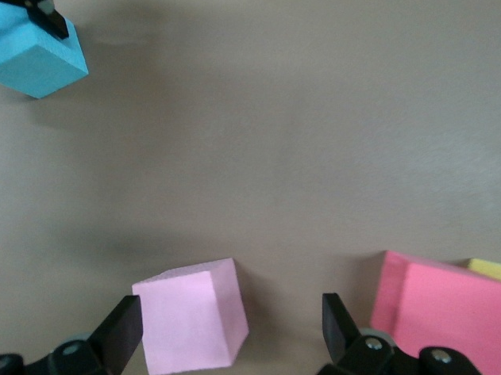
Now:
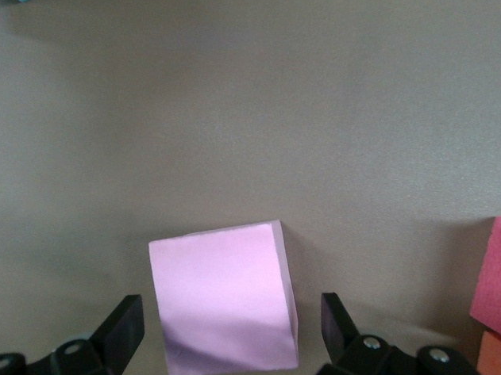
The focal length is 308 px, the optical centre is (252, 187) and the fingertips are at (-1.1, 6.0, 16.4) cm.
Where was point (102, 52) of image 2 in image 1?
[101, 136]
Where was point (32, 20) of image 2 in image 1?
[48, 113]
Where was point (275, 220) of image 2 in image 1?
[228, 258]
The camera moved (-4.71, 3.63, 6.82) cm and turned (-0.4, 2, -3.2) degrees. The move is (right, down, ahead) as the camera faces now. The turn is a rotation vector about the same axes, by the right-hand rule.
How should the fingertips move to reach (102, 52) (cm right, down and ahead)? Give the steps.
In image 1: (101, 136)
Lens distortion: small
Corrected for the turn = (101, 136) rotated by (0.4, -2, 3.2) degrees = (90, 124)
Disparity in y = 124 - 52 = 72 px
Pixels from centre = 124 - 187 = -63 px
Depth = (focal length * move down - pixels from centre * move ahead) / disparity = (308 * 3.63 - (-63) * 6.82) / 72 = (1118.04 - (-429.66)) / 72 = 1547.7 / 72 = 21.5 cm
Right of the camera: about -10.6 cm
Down from the camera: about -9.5 cm
From the fingertips = (right, down, depth) - fingertips = (-10.6, -9.5, 21.5) - (-1.1, 6.0, 16.4) = (-9.5, -15.5, 5.1) cm
If I closed now, would that point be between the fingertips? no
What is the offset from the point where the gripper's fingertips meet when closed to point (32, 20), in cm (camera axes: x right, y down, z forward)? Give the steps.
In image 1: (48, 113)
Lens distortion: small
Corrected for the turn = (48, 113) rotated by (0.4, -2, 3.2) degrees = (36, 97)
Disparity in y = 97 - 20 = 77 px
Pixels from centre = 97 - 187 = -90 px
Depth = (focal length * move down - pixels from centre * move ahead) / disparity = (308 * 3.63 - (-90) * 6.82) / 77 = (1118.04 - (-613.8)) / 77 = 1731.84 / 77 = 22.5 cm
Right of the camera: about -16.3 cm
Down from the camera: about -12.4 cm
From the fingertips = (right, down, depth) - fingertips = (-16.3, -12.4, 22.5) - (-1.1, 6.0, 16.4) = (-15.2, -18.4, 6.1) cm
If I closed now, would that point be between the fingertips? no
